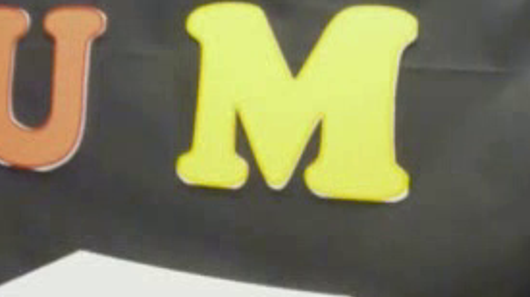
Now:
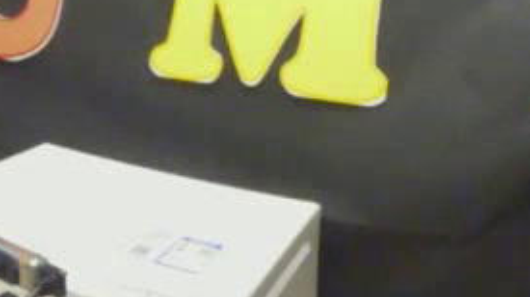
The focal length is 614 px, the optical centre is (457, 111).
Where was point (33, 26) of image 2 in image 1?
[58, 136]
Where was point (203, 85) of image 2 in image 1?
[231, 190]
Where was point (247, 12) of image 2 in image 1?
[267, 118]
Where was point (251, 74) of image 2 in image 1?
[277, 177]
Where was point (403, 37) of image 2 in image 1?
[419, 134]
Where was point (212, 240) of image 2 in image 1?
out of view
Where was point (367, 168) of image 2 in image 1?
[396, 260]
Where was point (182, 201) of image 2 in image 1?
out of view
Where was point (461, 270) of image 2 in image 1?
out of view
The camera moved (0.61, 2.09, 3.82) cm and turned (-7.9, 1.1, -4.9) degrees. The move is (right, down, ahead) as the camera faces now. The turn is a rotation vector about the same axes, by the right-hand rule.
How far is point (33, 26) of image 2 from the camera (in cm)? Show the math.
Match in image 1: (58, 136)
Lens distortion: too large to triangulate
Estimated depth ≈ 79.4 cm
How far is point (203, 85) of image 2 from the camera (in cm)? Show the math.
Match in image 1: (231, 190)
Lens distortion: too large to triangulate
Estimated depth ≈ 84.3 cm
